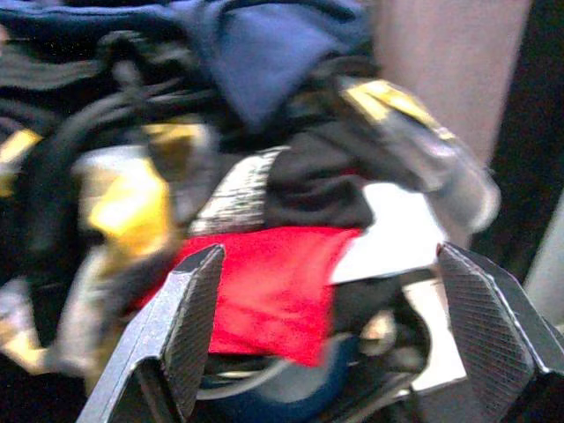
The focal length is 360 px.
**Is the red garment located at (263,281) less than 80 millimeters out from the lens? Write 1 for yes and 0 for no.**
0

**Give me the difference in range between the spot at (370,35) and the spot at (85,127), the first being farther.**
91 millimeters

**What's the distance from my viewpoint to the spot at (112,265)?**
172 millimeters

**Am I right that the spot at (508,61) is closer to the camera than the spot at (319,92), or not? Write 1 for yes and 0 for no.**
0

**Which is farther from the spot the photo was taken from, the spot at (362,397) or the spot at (98,195)?**
the spot at (362,397)

